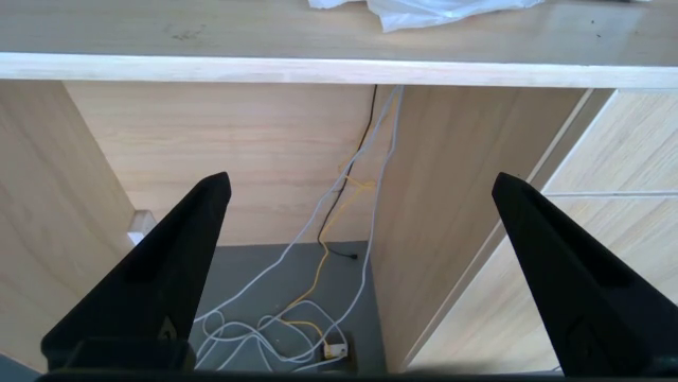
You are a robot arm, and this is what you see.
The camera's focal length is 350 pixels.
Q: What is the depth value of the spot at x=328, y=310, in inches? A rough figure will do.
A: Approximately 47in.
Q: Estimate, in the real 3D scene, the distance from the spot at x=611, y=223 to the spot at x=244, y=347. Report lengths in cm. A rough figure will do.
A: About 102cm apart.
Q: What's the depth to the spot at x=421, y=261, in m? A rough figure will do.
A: Around 0.79m.
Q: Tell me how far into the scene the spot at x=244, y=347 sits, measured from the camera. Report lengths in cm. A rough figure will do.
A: Maybe 110cm.
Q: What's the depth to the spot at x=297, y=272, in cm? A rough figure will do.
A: 126cm or so.
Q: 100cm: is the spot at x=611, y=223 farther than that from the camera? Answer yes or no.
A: no
